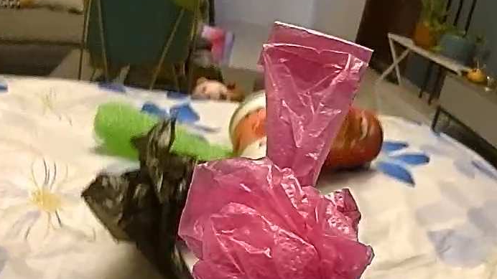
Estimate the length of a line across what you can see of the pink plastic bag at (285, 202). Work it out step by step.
Actual size ≈ 5.1 cm
Edges: (186, 204), (354, 201)
Size in pixels = √((354 - 186)² + (204 - 201)²) = 168 px
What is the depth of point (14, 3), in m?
1.536
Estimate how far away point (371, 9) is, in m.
4.259
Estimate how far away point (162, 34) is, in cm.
60.4
